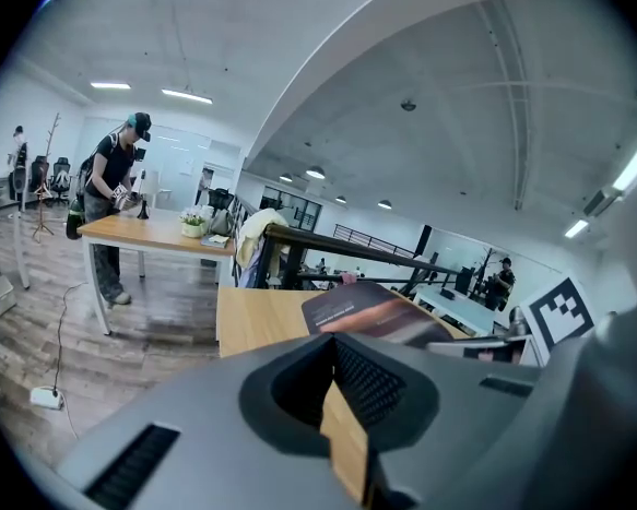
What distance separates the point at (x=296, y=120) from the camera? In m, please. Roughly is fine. Approx. 3.6 m.
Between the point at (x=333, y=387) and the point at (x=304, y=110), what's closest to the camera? The point at (x=333, y=387).
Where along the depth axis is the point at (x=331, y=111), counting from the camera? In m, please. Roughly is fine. Approx. 2.9 m.
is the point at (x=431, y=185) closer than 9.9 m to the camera Yes.
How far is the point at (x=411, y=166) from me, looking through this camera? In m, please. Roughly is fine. Approx. 3.9 m.
